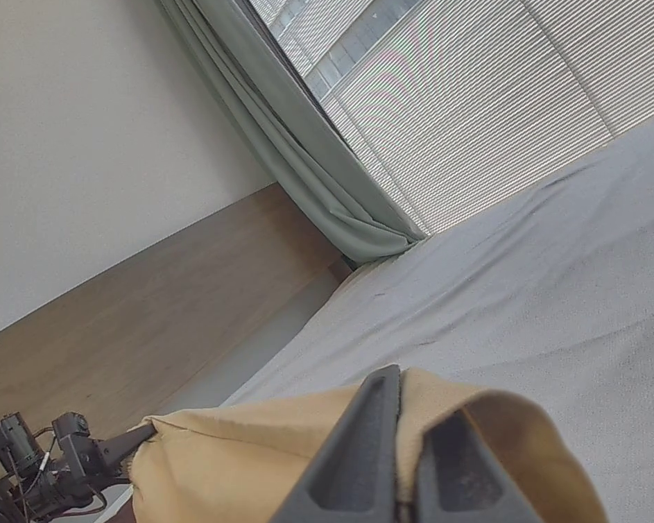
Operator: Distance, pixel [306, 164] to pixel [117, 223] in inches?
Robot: 26.0
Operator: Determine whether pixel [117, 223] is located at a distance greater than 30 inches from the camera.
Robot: yes
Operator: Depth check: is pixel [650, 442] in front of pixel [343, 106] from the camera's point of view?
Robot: yes
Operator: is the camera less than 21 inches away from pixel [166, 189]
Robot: no
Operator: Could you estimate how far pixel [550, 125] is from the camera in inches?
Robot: 33.8
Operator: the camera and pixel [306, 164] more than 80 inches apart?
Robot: no
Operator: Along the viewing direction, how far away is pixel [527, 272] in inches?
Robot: 19.7
